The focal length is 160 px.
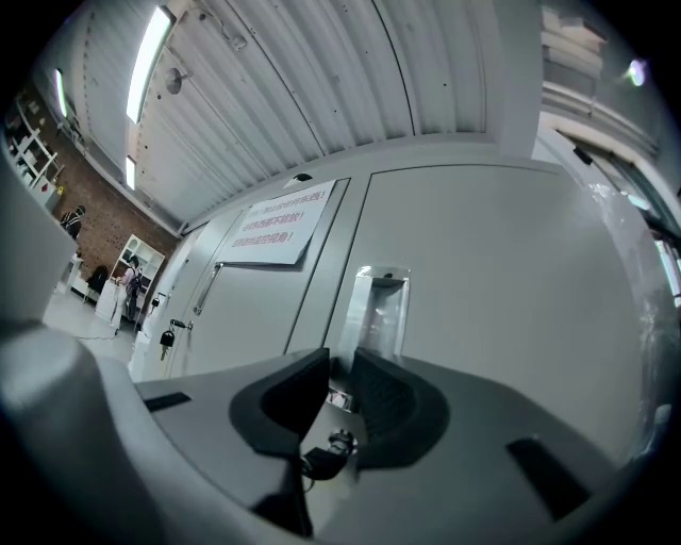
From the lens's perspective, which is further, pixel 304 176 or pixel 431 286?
pixel 304 176

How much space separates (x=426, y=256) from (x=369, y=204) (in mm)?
87

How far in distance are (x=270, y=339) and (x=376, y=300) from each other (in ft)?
0.328

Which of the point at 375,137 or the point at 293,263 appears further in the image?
the point at 375,137

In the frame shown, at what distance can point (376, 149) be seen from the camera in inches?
36.42

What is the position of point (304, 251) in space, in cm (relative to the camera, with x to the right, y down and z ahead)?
(-3.7, -1.9, 17.1)

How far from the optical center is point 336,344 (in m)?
0.119

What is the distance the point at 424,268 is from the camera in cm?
11.0

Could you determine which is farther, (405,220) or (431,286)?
(405,220)

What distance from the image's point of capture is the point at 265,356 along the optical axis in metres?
0.126

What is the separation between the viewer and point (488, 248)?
94 millimetres

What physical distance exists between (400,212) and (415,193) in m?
0.032

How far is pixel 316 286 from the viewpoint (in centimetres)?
14.1

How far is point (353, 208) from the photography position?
175 mm

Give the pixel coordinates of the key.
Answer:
(325, 457)

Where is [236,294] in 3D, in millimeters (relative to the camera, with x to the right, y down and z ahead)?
(-134, 33, 187)

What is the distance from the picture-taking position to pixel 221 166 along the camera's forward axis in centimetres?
145.4

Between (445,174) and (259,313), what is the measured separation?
0.837 feet
